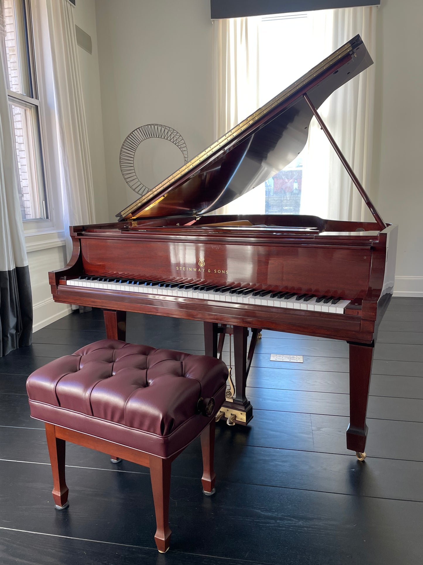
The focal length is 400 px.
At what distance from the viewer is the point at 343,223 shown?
96.7 inches

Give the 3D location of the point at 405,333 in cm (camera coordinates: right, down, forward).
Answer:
(157, 41, 323)

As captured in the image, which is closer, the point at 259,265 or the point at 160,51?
the point at 259,265

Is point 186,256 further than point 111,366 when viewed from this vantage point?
Yes

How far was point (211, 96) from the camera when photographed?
175 inches

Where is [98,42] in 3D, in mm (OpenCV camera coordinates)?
(-1308, -2783, 4625)

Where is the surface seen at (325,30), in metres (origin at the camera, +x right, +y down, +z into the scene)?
(1.18, -2.60, 4.12)

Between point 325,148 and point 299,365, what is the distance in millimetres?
2631

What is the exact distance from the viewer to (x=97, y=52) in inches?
182

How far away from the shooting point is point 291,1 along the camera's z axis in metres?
4.06

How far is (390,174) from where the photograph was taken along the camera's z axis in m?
4.30

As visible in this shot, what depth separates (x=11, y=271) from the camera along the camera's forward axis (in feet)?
9.64

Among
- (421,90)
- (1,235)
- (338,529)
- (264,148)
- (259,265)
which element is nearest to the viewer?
(338,529)

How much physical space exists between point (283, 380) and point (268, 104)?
1.58 m

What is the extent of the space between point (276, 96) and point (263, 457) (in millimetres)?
1541

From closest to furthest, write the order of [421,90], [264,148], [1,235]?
1. [264,148]
2. [1,235]
3. [421,90]

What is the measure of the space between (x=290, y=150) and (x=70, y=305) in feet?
8.87

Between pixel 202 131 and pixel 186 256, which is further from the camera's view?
pixel 202 131

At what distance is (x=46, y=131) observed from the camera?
371cm

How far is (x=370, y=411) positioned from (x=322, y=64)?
166 cm

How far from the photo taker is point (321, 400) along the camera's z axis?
220 cm

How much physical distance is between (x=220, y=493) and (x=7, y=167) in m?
2.64

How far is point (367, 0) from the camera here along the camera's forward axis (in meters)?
3.93
